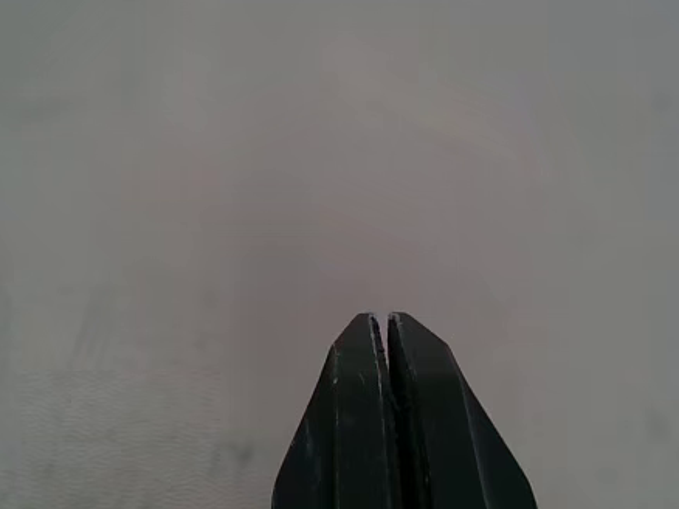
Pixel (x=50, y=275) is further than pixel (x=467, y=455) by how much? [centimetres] Pixel (x=50, y=275) sits 6.7 centimeters further back.
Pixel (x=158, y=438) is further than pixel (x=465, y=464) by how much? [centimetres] Pixel (x=158, y=438) sits 5.9 centimeters further back.
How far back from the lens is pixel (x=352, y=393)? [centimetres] 7.7 centimeters from the camera.
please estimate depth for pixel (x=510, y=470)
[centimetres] Close to 7.1 centimeters.
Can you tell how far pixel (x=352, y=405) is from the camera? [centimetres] Somewhere near 7.5 centimeters.
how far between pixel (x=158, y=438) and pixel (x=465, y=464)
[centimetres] 8.0 centimeters or so.
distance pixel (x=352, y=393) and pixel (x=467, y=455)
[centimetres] Around 1.6 centimeters, point to point.
